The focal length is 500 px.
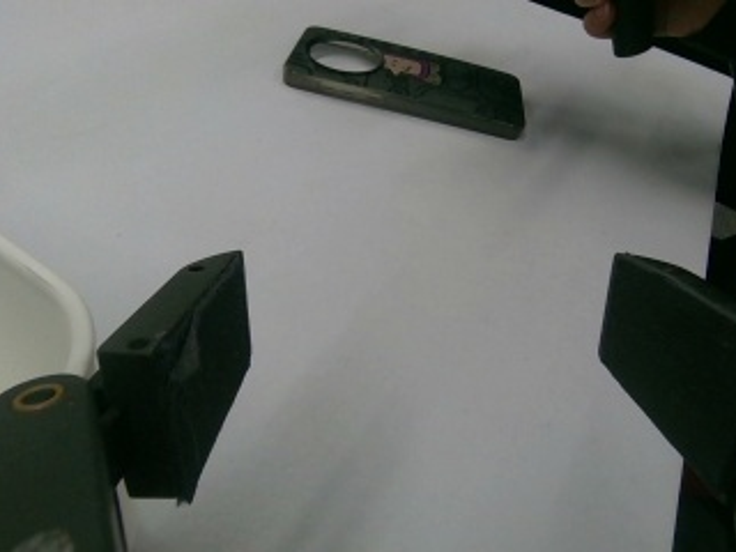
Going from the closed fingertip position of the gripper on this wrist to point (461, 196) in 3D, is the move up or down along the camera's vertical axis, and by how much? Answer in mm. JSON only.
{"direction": "up", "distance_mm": 51}

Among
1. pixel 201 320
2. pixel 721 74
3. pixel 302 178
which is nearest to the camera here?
pixel 201 320

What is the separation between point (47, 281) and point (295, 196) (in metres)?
0.18

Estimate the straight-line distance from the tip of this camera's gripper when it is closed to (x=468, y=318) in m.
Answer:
0.12

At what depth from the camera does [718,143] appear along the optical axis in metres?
0.37

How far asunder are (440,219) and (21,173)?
0.672 feet

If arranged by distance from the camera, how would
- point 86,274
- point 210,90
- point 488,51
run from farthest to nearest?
point 488,51 > point 210,90 > point 86,274

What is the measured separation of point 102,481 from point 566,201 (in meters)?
0.29

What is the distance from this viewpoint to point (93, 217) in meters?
0.22

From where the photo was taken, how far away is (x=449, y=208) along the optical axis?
0.889 ft

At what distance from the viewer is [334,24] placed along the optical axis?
15.90 inches

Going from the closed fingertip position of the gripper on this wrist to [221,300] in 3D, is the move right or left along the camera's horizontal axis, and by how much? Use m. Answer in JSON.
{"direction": "left", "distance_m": 0.037}

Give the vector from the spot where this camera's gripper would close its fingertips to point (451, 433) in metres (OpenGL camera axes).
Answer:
(0.019, -0.052, -0.071)

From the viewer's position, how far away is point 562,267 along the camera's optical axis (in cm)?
25.4

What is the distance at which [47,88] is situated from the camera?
0.924ft

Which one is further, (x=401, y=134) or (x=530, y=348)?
(x=401, y=134)

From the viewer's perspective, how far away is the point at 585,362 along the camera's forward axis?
8.51 inches

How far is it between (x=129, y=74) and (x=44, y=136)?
75 mm

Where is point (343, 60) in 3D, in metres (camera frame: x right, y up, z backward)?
(-0.017, 0.154, -0.356)

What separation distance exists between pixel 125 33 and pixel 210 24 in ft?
0.20

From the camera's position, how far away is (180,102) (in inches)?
11.61

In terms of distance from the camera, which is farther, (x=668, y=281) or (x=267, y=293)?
(x=267, y=293)

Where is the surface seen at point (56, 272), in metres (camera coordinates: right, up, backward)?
(-0.126, 0.001, -0.201)

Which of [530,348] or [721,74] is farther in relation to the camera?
[721,74]

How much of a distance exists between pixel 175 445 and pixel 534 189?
0.27 metres

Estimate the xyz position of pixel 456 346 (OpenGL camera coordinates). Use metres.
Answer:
(0.037, -0.030, -0.210)

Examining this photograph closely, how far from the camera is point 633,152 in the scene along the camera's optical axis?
0.34 metres
